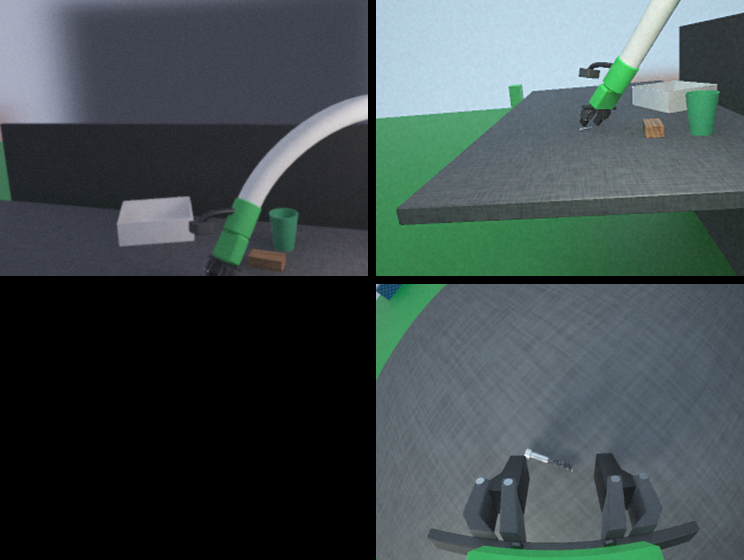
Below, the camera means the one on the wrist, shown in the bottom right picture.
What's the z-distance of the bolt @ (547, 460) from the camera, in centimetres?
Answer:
12.5 cm
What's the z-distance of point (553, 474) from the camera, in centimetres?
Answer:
12.9 cm
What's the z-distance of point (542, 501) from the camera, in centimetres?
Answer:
12.8 cm
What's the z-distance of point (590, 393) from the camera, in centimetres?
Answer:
13.2 cm
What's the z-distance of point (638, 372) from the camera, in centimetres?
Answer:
12.8 cm
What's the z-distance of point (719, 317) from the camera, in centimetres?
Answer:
11.8 cm
